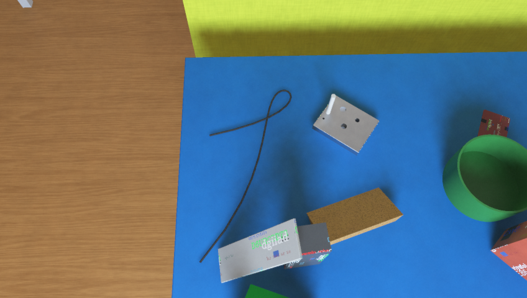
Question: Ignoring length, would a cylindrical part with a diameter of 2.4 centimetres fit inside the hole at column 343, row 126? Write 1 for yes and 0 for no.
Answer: 0

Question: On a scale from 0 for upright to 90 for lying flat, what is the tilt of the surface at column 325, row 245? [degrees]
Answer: 90°

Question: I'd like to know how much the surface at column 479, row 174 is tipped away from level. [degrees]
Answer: 0°

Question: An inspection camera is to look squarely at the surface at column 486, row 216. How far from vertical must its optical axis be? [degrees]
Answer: 88°

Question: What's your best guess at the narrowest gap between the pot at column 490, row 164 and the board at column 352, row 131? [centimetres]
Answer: 14.9 centimetres

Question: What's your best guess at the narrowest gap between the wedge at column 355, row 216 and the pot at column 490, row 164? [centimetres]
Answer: 11.1 centimetres

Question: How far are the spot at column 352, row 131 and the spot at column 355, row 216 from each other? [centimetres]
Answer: 17.2 centimetres

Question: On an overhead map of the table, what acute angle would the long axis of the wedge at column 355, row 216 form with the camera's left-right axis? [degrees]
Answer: 20°

